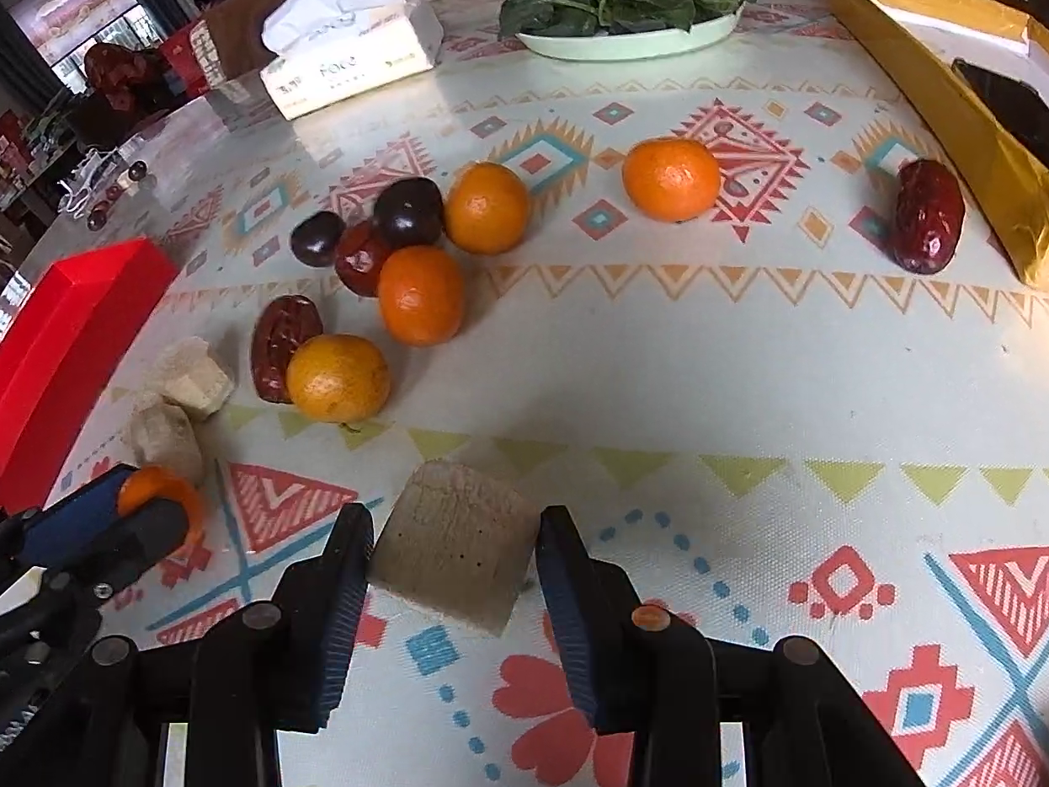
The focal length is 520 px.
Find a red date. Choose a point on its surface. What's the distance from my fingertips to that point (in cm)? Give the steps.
Where the fingertips would meet: at (454, 527), depth ≈ 12.9 cm
Red date: at (291, 322), depth ≈ 18.8 cm
Forward = object depth − fingertip depth = 18.8 − 12.9 = 5.9 cm
Right of the fingertips ≈ -6.1 cm
Down from the fingertips ≈ -6.0 cm
Straight-line distance = √(forward² + right² + down²) = √(5.9² + (-6.1)² + (-6.0)²) = 10.4 cm
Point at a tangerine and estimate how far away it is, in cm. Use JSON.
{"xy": [670, 177], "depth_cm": 15.3}
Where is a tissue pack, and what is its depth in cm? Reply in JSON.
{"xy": [371, 48], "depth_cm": 32.9}
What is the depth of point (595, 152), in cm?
21.5
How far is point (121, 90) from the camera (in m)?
2.55
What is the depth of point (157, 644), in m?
0.15
